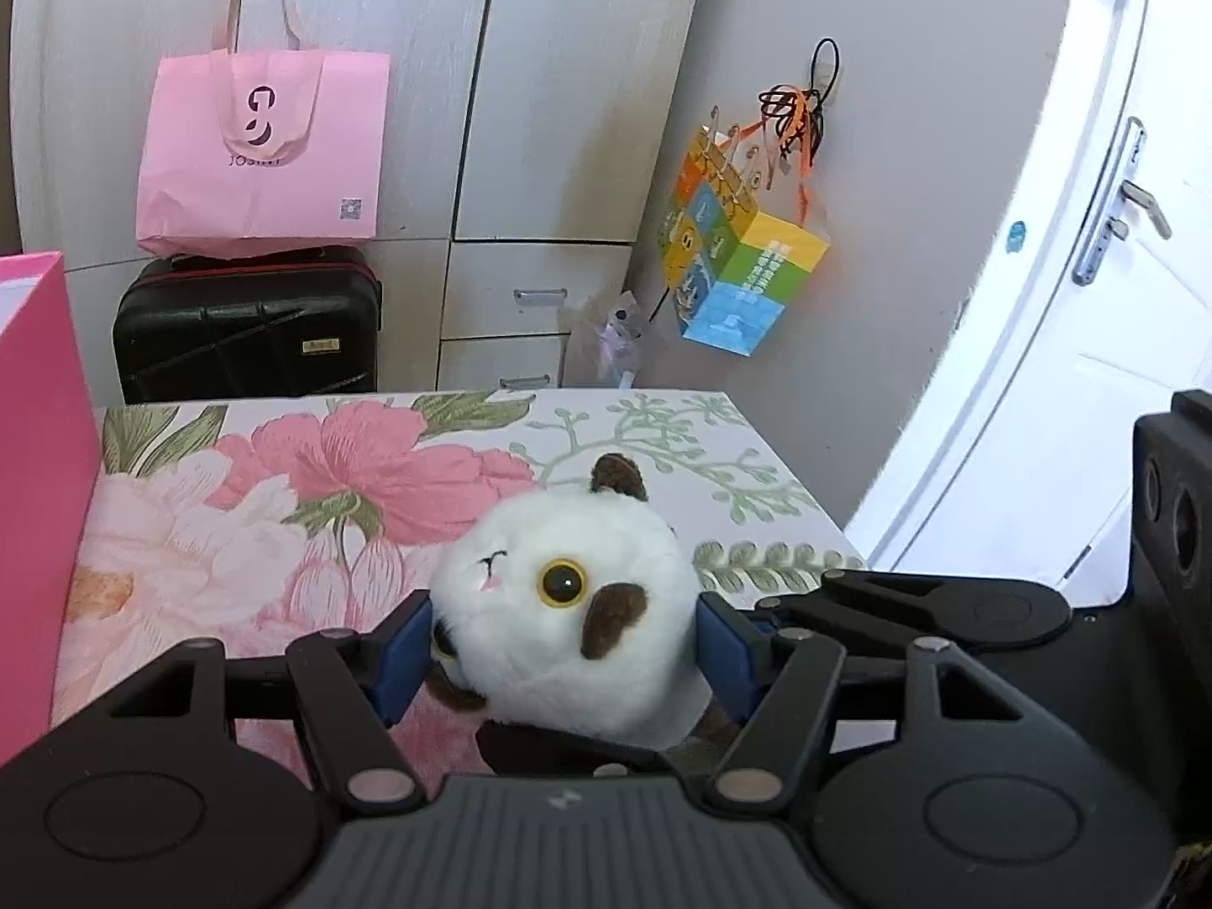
> Any idea how wide the round white plush toy located at 564,597 is?
A: 115 millimeters
B: 57 millimeters
C: 231 millimeters
B: 57 millimeters
> Which one is closer up, the black suitcase located at 290,324 or the round white plush toy located at 564,597?
A: the round white plush toy
B: the black suitcase
A: the round white plush toy
